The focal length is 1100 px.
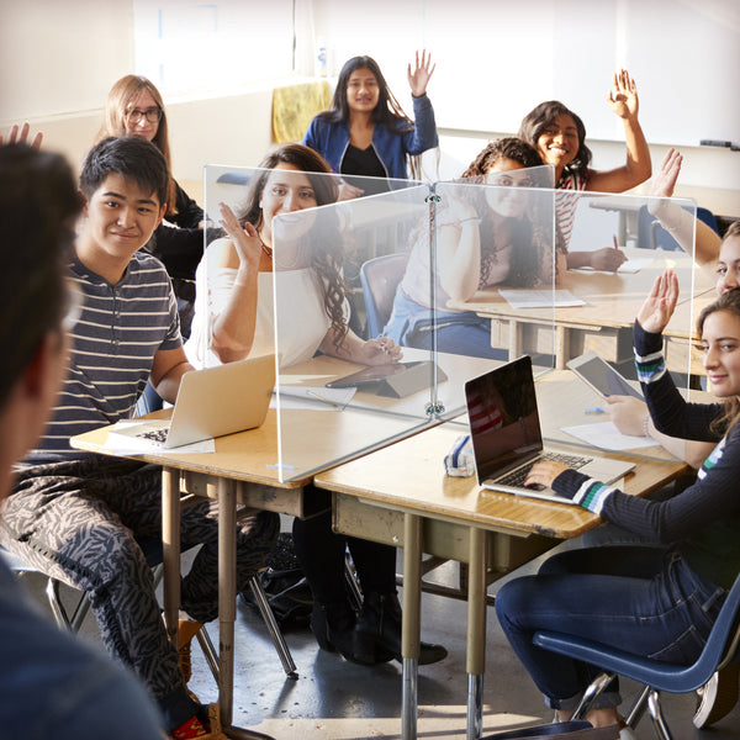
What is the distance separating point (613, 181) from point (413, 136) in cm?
83

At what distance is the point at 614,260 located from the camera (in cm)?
257

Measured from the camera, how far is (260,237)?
8.73ft

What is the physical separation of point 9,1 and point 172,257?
2304mm

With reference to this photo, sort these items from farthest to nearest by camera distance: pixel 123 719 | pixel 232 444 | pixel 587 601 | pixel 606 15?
1. pixel 606 15
2. pixel 232 444
3. pixel 587 601
4. pixel 123 719

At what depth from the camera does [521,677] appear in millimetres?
2674

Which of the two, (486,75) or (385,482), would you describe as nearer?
(385,482)

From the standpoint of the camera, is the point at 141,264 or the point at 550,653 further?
the point at 141,264

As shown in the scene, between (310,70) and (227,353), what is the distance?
18.4 ft

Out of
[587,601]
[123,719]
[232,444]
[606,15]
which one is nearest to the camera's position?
[123,719]

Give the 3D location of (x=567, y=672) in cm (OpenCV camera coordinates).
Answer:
(38, 58, 211)

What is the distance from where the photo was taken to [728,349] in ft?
6.63

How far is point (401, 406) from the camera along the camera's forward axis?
2.59 m

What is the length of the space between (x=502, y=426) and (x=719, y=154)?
16.3 ft

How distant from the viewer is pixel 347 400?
2488mm

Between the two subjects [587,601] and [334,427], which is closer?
[587,601]

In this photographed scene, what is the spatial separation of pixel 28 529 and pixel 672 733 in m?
1.45

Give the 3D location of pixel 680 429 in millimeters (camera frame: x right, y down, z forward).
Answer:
(647, 125, 2293)

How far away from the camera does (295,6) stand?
7750 millimetres

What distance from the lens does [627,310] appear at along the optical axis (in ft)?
8.14

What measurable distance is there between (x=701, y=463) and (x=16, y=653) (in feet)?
6.50

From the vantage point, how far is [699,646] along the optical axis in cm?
192

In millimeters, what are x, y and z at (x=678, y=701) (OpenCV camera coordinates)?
(719, 771, 2561)
